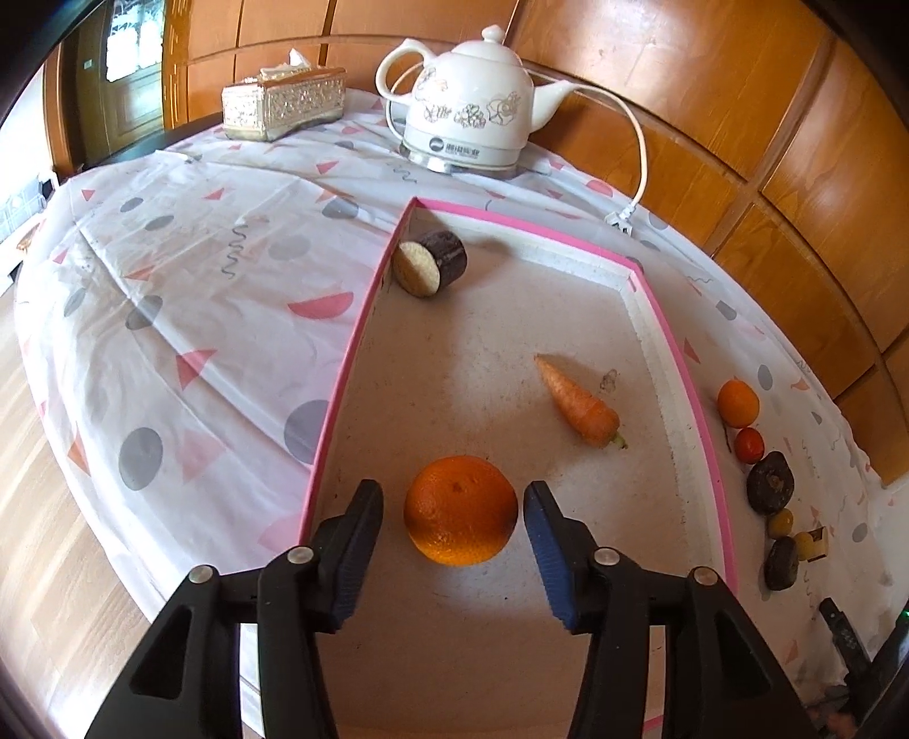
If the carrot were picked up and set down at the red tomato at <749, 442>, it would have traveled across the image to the right.
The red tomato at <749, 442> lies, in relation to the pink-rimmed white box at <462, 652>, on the right side of it in the image.
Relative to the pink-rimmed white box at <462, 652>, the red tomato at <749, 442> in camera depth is farther.
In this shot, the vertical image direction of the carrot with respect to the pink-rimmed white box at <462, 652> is up.
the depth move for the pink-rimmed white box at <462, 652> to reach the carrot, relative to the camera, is farther
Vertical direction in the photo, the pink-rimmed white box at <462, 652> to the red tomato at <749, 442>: up.
